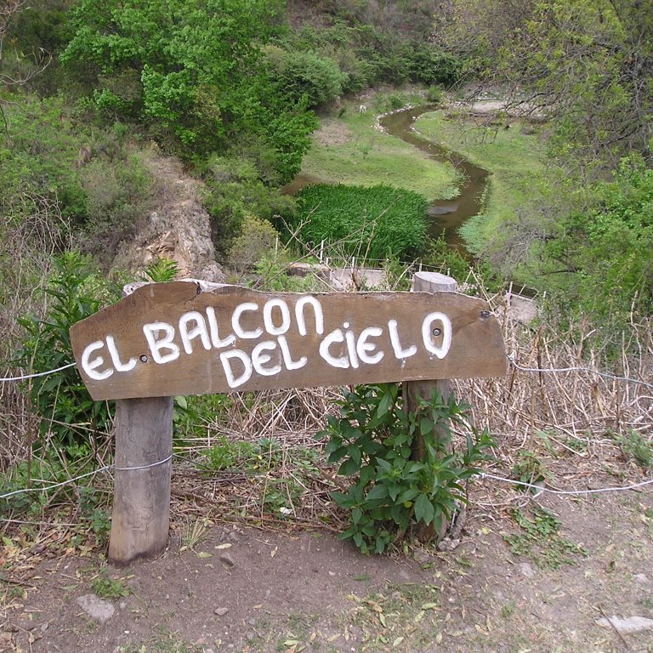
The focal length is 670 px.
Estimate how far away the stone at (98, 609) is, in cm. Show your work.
Endpoints: (76, 598), (113, 616)
Physical size ≈ 15.0 cm
Size in the image = √((113 − 76)² + (616 − 598)²) = 41 px
Distance = focal length × physical size / size in the image = 670 × 15.0 / 41 = 245.1 cm
